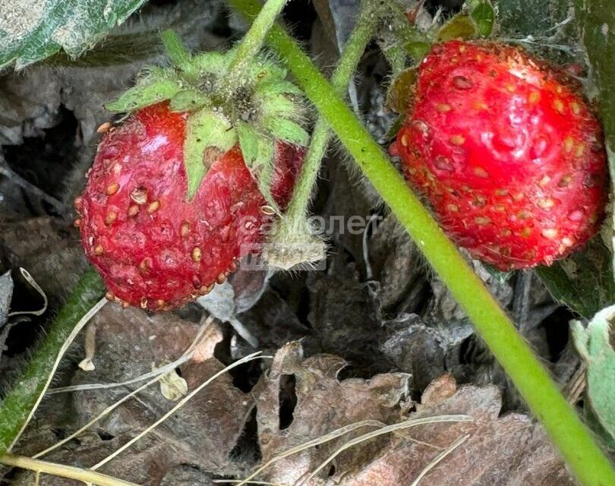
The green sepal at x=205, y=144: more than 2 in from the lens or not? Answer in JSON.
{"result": true}
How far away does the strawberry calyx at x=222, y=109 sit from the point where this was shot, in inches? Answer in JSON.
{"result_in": 4.7}
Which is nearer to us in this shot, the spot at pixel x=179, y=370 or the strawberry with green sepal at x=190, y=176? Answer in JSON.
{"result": "strawberry with green sepal at x=190, y=176"}
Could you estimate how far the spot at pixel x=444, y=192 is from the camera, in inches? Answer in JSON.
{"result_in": 4.8}
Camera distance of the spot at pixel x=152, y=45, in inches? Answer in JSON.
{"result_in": 5.8}
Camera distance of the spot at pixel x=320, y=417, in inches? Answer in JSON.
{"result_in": 5.4}
